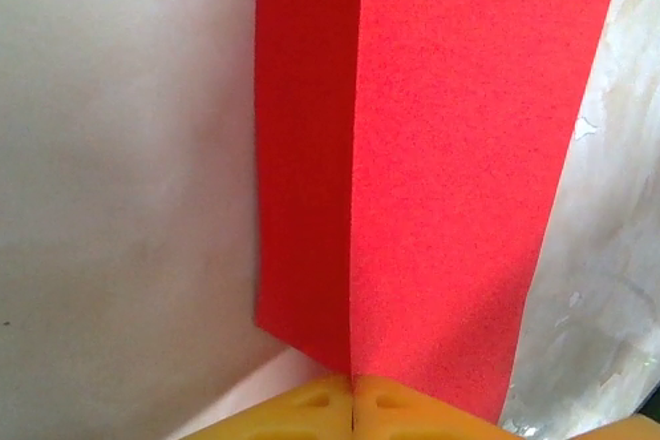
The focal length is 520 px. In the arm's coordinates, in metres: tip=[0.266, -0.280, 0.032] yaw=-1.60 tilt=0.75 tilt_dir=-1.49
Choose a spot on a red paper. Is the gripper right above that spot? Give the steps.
Red paper: at (450, 153)
Where the gripper would land: (291, 354)
Gap right in the picture ≈ 0.038 m
Gap up in the picture ≈ 0.036 m
Picture right, in the arm's axes = (cos(yaw), sin(yaw)) = (cos(-1.60), sin(-1.60)) = (-0.029, -1.000)
Picture up, in the arm's axes = (-sin(yaw), cos(yaw)) = (1.000, -0.029)
Move = gap right × picture right + gap up × picture up = 0.038 × (-0.029, -1.000) + 0.036 × (1.000, -0.029) = (0.035, -0.039) m
Goal = tip + move = (0.266, -0.280) + (0.035, -0.039) = (0.301, -0.319) m
Distance to move = √(0.035² + (-0.039)²) = 0.052 m
Lined up (within 0.02 m)? 0.052 ≥ 0.02, so no
